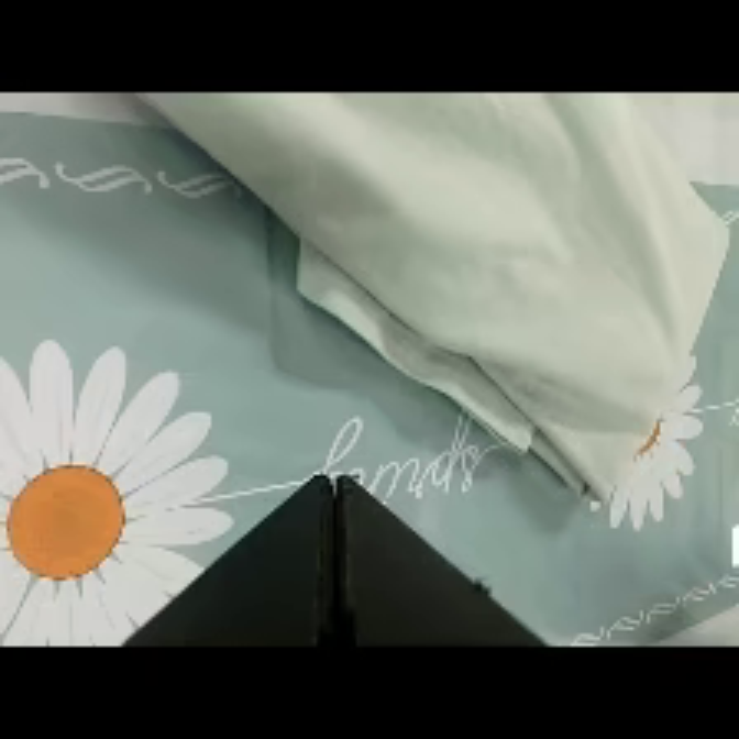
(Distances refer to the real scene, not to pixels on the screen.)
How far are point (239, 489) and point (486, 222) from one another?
16.9 centimetres

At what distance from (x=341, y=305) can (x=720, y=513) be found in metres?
0.310

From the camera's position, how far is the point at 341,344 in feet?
1.053

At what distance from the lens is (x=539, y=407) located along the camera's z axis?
1.278 ft

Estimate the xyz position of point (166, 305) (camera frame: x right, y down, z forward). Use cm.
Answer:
(-6.2, -2.7, 27.8)

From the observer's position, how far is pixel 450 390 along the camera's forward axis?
1.168 feet

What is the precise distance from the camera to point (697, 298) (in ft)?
1.524

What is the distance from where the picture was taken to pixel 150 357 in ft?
0.902

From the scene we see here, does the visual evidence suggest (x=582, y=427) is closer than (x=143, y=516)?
No

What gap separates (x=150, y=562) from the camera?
27.8 centimetres

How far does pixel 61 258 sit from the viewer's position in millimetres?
256

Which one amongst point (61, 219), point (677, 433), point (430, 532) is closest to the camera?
point (61, 219)

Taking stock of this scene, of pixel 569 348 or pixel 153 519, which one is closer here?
pixel 153 519

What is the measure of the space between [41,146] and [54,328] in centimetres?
5.8

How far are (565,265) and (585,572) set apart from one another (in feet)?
0.526

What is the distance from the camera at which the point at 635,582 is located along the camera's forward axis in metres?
0.442

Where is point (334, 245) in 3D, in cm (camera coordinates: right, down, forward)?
(-0.4, -5.5, 31.6)

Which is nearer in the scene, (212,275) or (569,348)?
(212,275)

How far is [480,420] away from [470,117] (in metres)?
0.138

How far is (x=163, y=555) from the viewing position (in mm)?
281

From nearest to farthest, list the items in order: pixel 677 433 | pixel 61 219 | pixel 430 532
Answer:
1. pixel 61 219
2. pixel 430 532
3. pixel 677 433

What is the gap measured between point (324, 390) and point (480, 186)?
0.124m

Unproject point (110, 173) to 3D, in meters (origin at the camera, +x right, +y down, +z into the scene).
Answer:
(-0.078, -0.070, 0.264)
